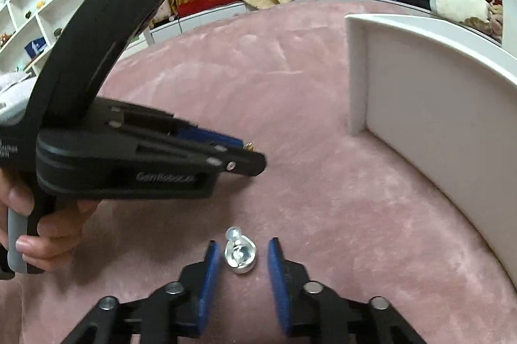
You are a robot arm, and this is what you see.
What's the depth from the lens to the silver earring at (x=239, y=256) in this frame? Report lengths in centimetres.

I'd say 11.8 cm.

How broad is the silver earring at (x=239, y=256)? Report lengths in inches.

I'd say 0.7 in.

